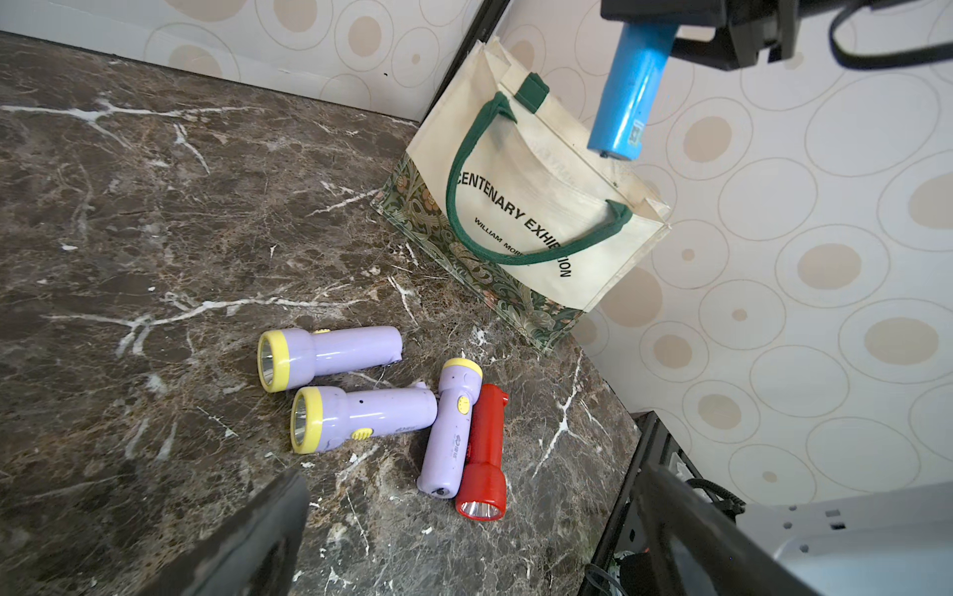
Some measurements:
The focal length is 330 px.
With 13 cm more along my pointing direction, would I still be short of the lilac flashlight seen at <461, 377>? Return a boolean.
true
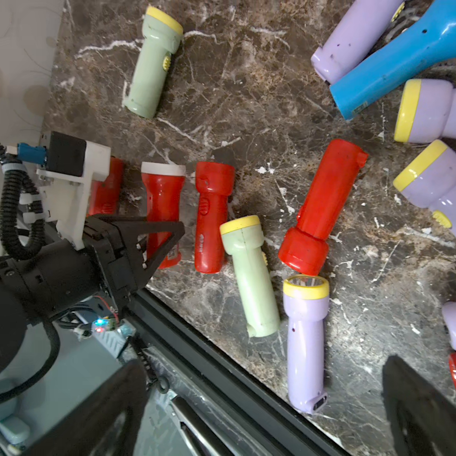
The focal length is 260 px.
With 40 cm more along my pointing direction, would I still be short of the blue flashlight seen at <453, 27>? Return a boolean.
false
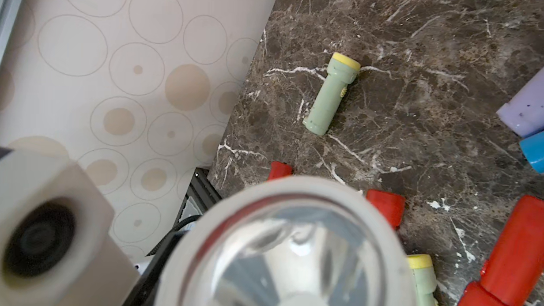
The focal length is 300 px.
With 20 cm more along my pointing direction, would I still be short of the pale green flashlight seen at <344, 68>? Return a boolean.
true
